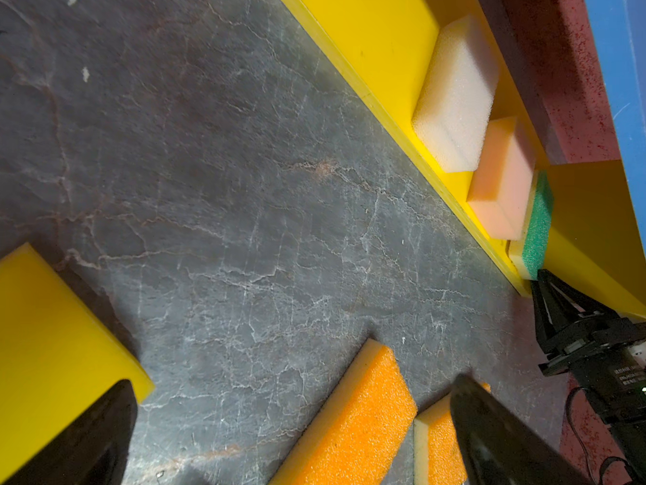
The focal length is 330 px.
The green sponge at (529, 248), when compared with the orange sponge at (337, 465) in the photo, sits on the right.
Pushing the orange sponge at (337, 465) to the green sponge at (529, 248) moves it, in depth from the camera, farther
Sliding the orange sponge at (337, 465) over to the green sponge at (529, 248) would move it in the image in this vertical direction: up.
